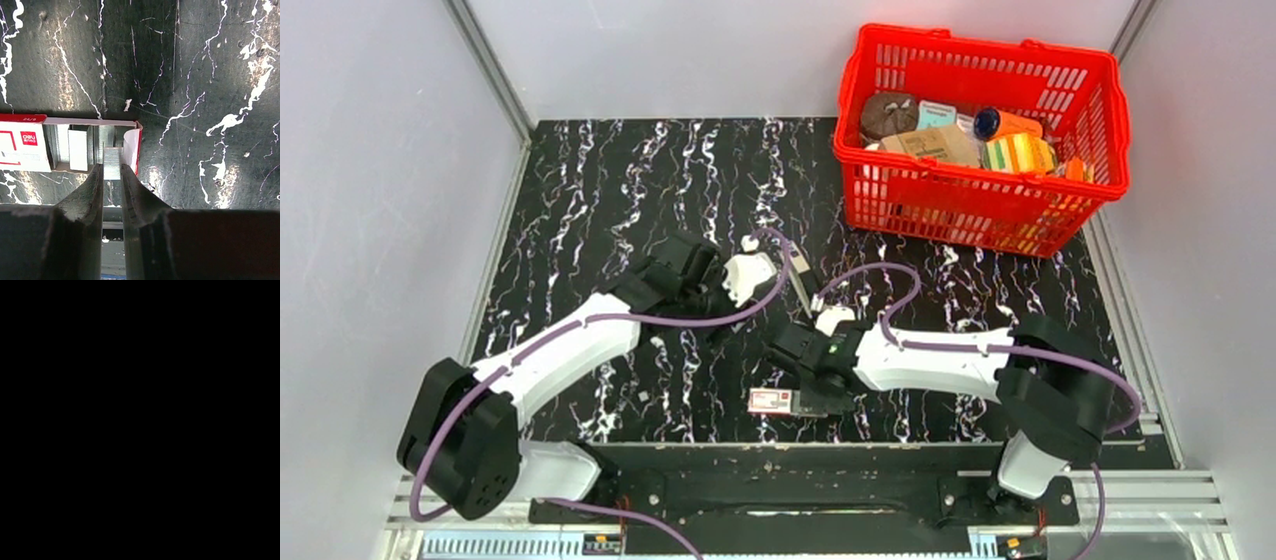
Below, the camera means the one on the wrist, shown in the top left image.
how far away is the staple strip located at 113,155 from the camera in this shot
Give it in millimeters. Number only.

144

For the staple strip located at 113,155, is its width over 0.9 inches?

No.

